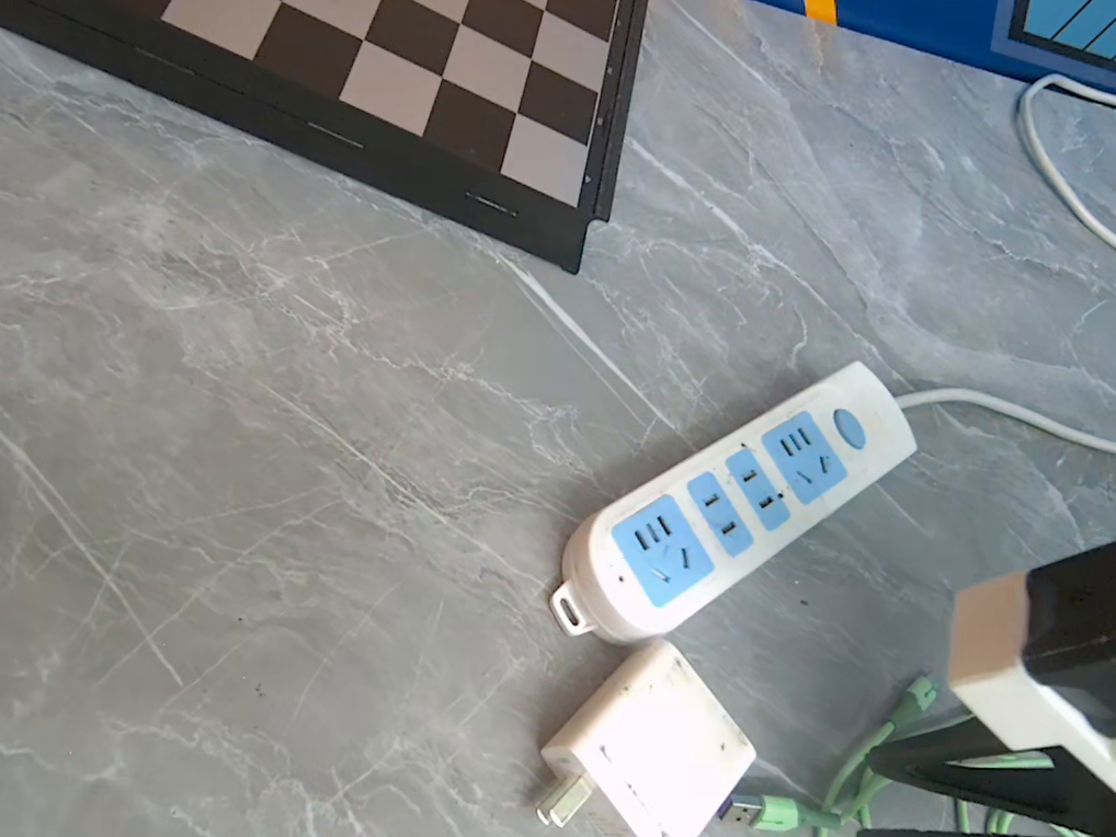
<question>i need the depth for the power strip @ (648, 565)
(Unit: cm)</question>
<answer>Somewhere near 28.3 cm.</answer>
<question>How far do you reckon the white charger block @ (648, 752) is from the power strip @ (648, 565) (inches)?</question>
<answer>They're about 2.5 in apart.</answer>
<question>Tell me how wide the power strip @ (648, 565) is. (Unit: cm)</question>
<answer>It measures about 4.9 cm.</answer>
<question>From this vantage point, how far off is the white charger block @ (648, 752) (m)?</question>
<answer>Estimated at 0.255 m.</answer>
